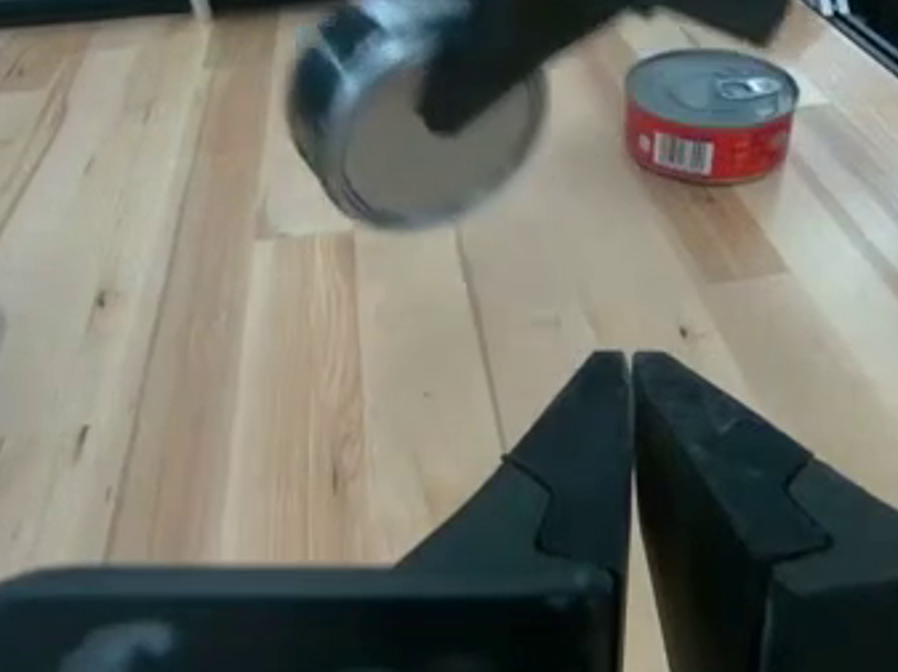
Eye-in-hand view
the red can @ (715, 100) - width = 7.7cm.
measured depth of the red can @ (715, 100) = 41.4cm.
